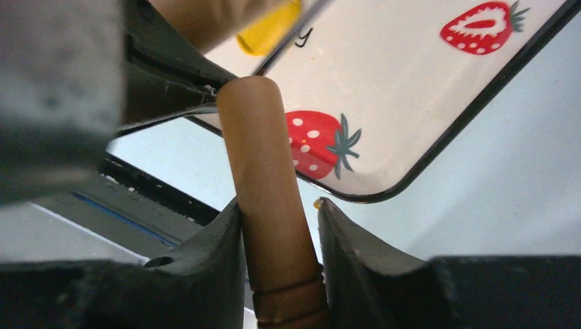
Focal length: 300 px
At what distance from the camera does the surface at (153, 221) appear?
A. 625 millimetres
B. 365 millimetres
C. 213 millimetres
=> B.
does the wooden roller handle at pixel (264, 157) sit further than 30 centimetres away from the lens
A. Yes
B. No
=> B.
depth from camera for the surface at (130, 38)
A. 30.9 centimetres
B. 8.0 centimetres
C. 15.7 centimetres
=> B.
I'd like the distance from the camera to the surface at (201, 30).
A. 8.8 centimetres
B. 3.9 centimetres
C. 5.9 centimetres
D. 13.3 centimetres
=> D.
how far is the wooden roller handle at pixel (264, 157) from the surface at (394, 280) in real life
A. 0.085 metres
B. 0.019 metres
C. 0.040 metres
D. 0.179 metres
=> A.
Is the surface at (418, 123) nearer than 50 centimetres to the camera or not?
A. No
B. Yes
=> B.
